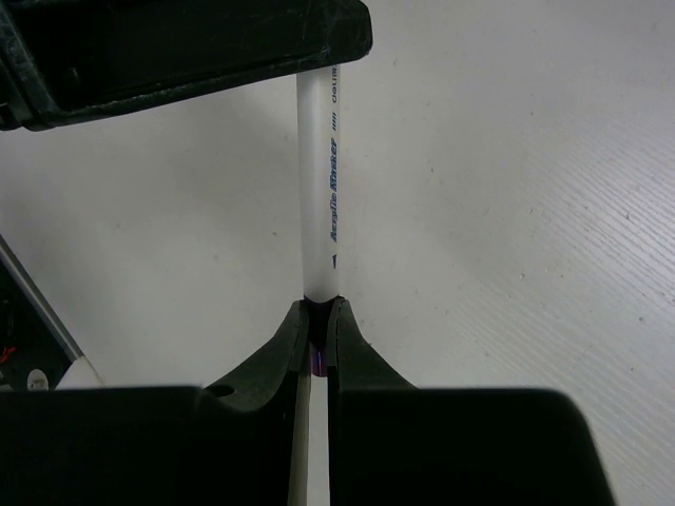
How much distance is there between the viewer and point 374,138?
287 mm

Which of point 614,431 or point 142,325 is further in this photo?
point 142,325

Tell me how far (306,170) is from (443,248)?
0.16 metres

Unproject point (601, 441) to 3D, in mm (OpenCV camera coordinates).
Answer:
(147, 104, 232)

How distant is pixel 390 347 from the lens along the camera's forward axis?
278 millimetres

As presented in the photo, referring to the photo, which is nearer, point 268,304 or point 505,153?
point 505,153

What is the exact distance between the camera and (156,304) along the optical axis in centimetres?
35.5

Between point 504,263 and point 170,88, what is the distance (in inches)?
8.37

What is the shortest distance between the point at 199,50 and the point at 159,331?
0.30 meters

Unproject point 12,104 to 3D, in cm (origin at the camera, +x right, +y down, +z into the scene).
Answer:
(-7.3, -3.4, 9.2)

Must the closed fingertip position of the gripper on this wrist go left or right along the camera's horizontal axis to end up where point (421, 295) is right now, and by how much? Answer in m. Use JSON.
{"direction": "right", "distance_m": 0.058}

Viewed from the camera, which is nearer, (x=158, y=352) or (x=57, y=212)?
(x=158, y=352)

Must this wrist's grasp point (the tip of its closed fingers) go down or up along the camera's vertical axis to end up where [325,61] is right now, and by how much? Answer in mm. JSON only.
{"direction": "up", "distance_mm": 70}

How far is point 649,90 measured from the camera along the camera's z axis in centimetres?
22.8

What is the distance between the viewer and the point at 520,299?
0.819 ft

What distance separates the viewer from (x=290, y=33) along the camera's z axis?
0.342 feet

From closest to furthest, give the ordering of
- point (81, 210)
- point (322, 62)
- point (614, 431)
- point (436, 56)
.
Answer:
point (322, 62)
point (614, 431)
point (436, 56)
point (81, 210)

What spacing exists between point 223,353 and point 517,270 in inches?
8.85

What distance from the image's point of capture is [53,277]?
16.00 inches

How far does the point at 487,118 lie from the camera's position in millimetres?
260

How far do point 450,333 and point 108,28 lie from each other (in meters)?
0.23

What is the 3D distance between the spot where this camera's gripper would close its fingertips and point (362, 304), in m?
0.14

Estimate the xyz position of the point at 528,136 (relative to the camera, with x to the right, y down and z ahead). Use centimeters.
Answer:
(11.4, -7.2, 25.0)

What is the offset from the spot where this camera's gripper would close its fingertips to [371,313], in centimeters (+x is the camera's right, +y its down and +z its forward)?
(2.7, 2.0, 13.4)

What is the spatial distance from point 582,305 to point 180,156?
0.32 meters

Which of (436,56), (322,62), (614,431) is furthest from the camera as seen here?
(436,56)

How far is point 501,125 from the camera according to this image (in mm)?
257
